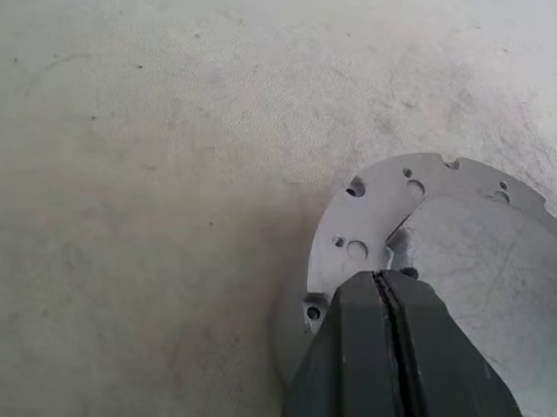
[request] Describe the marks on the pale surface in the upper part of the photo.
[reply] The pale surface has small dark specks and faint grey smudges scattered over it.
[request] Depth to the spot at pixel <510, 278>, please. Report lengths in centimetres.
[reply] The depth of the spot at pixel <510, 278> is 12.8 cm.
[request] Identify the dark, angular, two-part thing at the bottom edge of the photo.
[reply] It appears to be the gripper's pair of dark fingers, with a narrow gap between them.
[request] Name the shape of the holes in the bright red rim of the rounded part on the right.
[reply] The rim is grey rather than bright red, and most of its holes are round.
